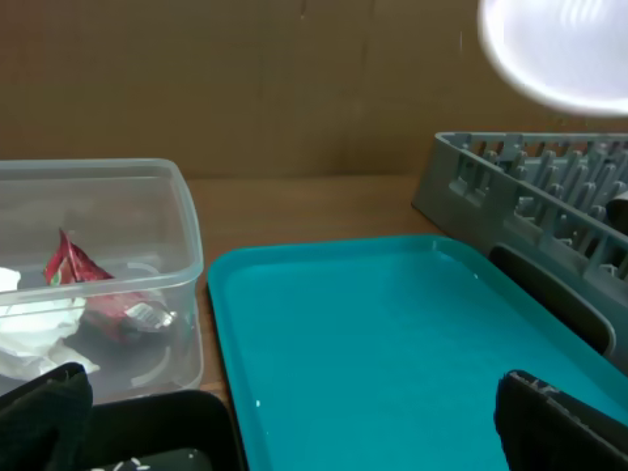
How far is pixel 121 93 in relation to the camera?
51.7 cm

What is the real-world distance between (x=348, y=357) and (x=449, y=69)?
0.51 m

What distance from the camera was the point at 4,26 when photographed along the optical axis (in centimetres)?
44.4

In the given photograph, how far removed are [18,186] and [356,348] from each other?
0.31 metres

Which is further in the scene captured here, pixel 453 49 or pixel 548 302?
pixel 453 49

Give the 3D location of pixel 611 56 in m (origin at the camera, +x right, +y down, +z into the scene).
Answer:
(0.219, -0.131, 0.319)

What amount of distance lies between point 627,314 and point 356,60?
17.33 inches

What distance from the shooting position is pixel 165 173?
1.197ft

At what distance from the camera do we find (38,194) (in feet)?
1.13

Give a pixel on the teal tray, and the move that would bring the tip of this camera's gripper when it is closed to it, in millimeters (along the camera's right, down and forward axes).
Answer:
(399, 342), offset (77, 56, 266)

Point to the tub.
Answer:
(175, 249)

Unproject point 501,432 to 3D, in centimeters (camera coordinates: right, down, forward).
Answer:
(4.2, 4.4, 9.6)

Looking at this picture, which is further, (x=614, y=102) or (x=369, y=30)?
(x=369, y=30)

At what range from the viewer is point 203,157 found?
593mm

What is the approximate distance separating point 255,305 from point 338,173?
354 millimetres

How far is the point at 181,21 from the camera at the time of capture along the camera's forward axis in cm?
49.9

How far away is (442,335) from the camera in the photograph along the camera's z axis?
1.236 ft

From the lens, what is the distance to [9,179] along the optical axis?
33.1 cm

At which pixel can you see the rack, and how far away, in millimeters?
[530,196], 450 millimeters

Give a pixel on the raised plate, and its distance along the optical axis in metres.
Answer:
(589, 52), 0.323 metres
